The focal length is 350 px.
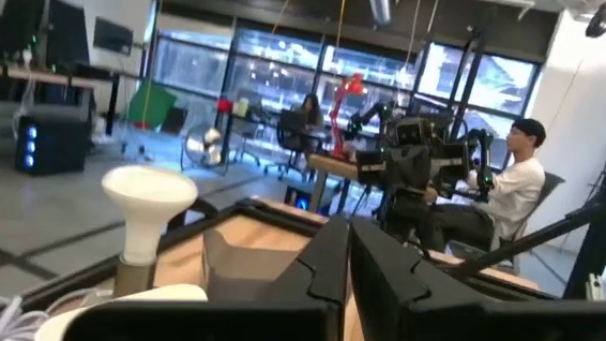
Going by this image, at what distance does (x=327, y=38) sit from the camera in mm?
4796

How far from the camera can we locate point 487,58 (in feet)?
14.150

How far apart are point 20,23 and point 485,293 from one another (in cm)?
398.3

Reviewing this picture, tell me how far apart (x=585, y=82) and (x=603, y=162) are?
3.094 feet

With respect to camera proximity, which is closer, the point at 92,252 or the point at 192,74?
the point at 92,252

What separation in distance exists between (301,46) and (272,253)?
4.741 m

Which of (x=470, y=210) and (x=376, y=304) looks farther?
(x=470, y=210)

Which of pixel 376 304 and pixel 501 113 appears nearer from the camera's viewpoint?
pixel 376 304

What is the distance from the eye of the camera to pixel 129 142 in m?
4.625

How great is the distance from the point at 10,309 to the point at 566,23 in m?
5.159

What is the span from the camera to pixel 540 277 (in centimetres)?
334.4

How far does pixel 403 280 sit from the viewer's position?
65 mm

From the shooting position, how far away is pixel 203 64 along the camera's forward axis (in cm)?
520.2

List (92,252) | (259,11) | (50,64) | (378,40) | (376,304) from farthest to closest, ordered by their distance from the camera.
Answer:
(259,11)
(378,40)
(50,64)
(92,252)
(376,304)

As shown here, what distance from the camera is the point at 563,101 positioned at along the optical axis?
388.7cm

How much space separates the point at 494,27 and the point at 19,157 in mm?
5265

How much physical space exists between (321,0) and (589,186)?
4.083 m

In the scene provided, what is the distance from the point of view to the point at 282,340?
0.036 metres

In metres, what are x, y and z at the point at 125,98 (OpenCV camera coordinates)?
(-2.302, -0.941, 4.580)

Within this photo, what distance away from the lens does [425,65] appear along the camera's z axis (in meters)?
4.525

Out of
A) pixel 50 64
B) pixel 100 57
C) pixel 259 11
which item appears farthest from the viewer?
pixel 259 11

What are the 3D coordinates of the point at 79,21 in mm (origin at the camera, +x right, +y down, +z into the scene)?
(-2251, -1497, 3555)

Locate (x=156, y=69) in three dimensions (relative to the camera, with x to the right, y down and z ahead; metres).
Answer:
(-2.240, -1.554, 5.390)
